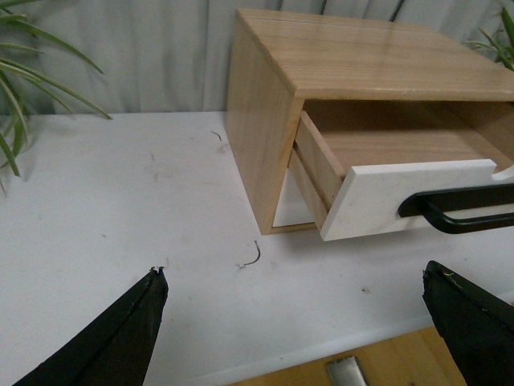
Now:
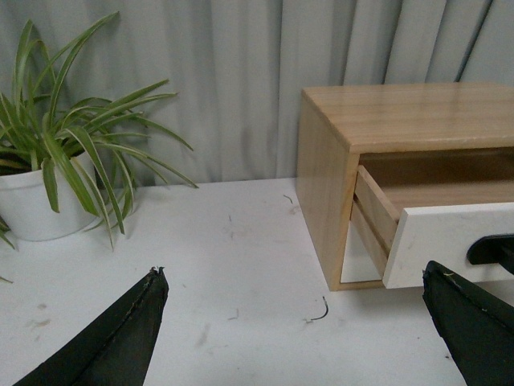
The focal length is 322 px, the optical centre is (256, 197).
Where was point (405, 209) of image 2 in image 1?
[352, 167]
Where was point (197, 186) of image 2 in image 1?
[111, 116]
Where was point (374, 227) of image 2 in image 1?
[315, 179]
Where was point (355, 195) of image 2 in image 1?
[295, 142]
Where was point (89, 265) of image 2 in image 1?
out of view
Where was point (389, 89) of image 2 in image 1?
[329, 21]
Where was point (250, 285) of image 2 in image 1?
[180, 231]
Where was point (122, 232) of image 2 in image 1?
[16, 173]
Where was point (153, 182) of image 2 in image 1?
[52, 110]
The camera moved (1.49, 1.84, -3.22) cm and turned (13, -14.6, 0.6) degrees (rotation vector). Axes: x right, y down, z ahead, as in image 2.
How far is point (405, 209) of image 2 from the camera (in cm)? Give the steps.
In image 1: (352, 167)
Lens distortion: small
Corrected for the turn = (352, 167) rotated by (-13, 14.6, -0.6) degrees = (452, 240)
Disparity in x = 452 - 405 = 47 px
Pixels from centre = 452 - 256 = 196 px
Depth = (focal length * move right - pixels from centre * move ahead) / disparity = (322 * 1.49 - 196 * (-3.22)) / 47 = (479.78 - (-631.12)) / 47 = 1110.9 / 47 = 23.6 cm
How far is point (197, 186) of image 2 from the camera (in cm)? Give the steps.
In image 1: (111, 116)
Lens distortion: small
Corrected for the turn = (111, 116) rotated by (-13, 14.6, -0.6) degrees = (204, 195)
Disparity in y = 195 - 186 = 9 px, too small to triangulate
Depth ~ 64.8 cm
